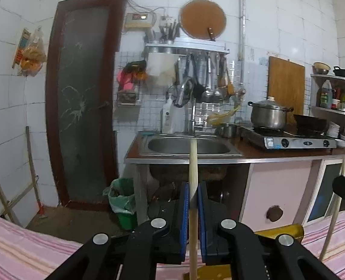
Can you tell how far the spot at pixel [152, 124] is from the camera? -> 1.37 meters
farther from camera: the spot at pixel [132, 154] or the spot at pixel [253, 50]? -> the spot at pixel [253, 50]
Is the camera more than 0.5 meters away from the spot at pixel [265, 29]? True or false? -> true
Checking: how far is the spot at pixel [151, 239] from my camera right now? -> 0.07 meters
